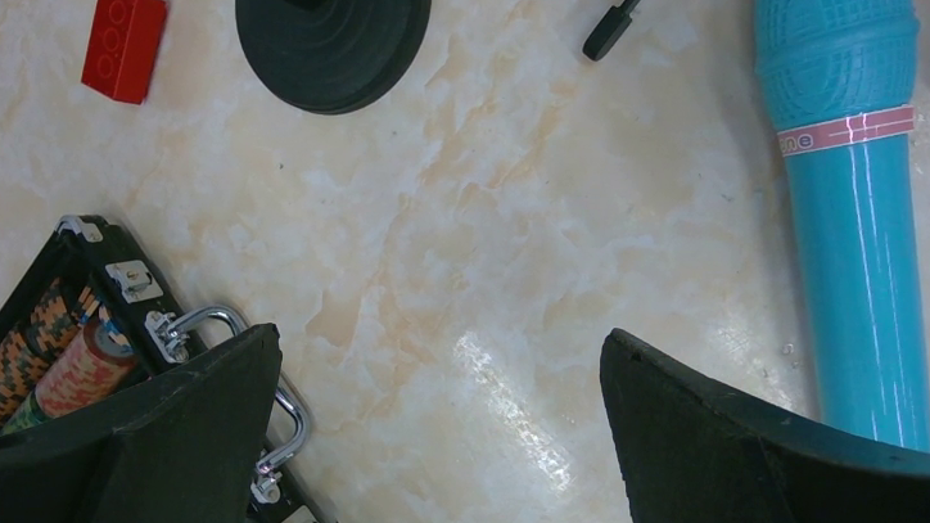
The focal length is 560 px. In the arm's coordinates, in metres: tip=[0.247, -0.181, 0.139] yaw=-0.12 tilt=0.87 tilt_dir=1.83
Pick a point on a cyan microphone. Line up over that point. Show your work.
Cyan microphone: pixel (851, 220)
Spot straight below the gripper: (540, 292)
Gap right in the image ≈ 0.113 m
Gap up in the image ≈ 0.034 m
Image right, in the arm's axes = (cos(yaw), sin(yaw)) = (cos(-0.12), sin(-0.12)) = (0.993, -0.120)
Image up, in the arm's axes = (-sin(yaw), cos(yaw)) = (0.120, 0.993)
Move = gap right × image right + gap up × image up = 0.113 × (0.993, -0.120) + 0.034 × (0.120, 0.993) = (0.116, 0.020) m
New position = tip + move = (0.247, -0.181) + (0.116, 0.020) = (0.363, -0.161) m
Length of the move = √(0.116² + 0.020²) = 0.118 m
Lined up to begin with (within 0.02 m)? 0.118 ≥ 0.02, so no
